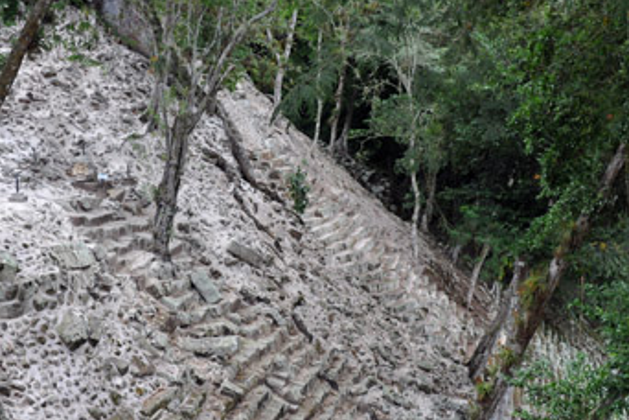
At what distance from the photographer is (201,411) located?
9.25 m

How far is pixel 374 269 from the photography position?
62.1 ft

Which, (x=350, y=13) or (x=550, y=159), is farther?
(x=350, y=13)

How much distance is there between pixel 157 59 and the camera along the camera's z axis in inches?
459

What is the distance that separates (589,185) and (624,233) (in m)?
1.19

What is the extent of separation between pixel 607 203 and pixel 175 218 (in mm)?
6645

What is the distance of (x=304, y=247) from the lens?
16861mm

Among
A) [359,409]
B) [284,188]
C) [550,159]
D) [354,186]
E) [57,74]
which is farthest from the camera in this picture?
[354,186]

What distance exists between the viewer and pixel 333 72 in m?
22.0

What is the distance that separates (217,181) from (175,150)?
160 inches

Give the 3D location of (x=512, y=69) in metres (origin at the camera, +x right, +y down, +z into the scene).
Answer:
(2.25, -1.59, 9.28)

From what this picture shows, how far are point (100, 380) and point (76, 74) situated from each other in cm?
897

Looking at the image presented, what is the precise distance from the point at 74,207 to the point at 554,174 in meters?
6.54

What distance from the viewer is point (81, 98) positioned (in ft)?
49.6

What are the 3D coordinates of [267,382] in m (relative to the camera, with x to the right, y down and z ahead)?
(-0.65, 2.38, 10.88)

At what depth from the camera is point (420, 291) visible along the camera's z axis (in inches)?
772

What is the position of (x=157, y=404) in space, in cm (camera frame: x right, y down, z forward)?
(-174, 215, 865)

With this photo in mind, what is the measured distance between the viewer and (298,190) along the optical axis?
18174mm

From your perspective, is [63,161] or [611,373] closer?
[611,373]

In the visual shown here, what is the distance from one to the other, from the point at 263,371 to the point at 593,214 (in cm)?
478

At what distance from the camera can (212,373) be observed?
9926mm

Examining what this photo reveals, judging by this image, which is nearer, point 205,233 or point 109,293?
point 109,293

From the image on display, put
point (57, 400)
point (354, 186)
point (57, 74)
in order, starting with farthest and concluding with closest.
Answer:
point (354, 186) → point (57, 74) → point (57, 400)
